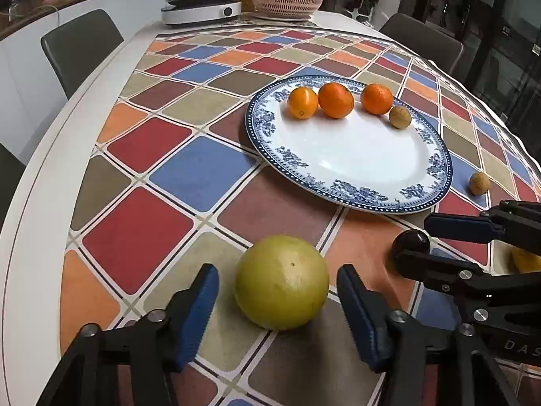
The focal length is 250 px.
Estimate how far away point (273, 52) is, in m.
0.377
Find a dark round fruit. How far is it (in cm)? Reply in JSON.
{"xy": [412, 241], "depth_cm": 14.1}
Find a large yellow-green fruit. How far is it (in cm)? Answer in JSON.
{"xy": [282, 281], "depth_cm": 10.0}
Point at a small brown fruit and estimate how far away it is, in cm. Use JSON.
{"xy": [400, 117], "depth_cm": 23.7}
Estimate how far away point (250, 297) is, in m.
0.101
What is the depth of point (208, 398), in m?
0.097
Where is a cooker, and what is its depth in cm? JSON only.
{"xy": [200, 7], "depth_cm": 46.7}
